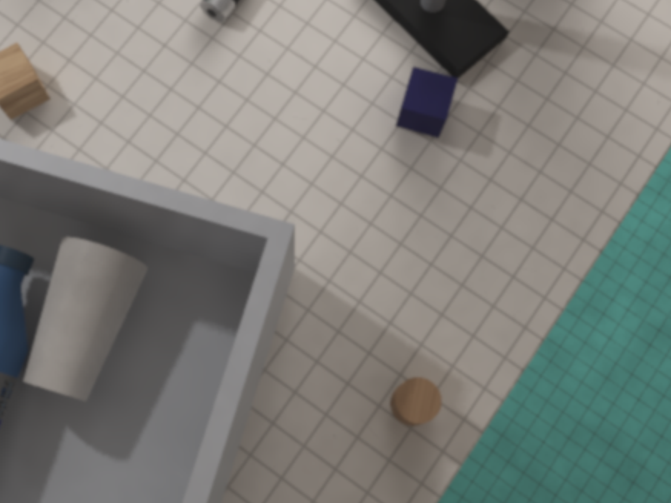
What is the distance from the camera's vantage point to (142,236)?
64.1cm

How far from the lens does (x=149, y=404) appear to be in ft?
2.033

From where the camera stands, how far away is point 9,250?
0.594 metres

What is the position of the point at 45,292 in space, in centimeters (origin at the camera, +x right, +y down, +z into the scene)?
(-22.4, 3.1, 63.7)

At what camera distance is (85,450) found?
0.609 m

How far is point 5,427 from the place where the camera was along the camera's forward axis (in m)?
0.610

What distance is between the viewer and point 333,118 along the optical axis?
687 millimetres

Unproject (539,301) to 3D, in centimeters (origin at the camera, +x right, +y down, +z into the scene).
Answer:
(15.5, 3.8, 65.6)

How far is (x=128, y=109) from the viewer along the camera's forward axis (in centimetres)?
68.1

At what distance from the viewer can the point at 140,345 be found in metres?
0.630

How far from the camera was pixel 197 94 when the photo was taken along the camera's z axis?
68.7cm

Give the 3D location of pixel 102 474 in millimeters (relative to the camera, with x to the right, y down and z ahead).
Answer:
(-171, 163, 605)
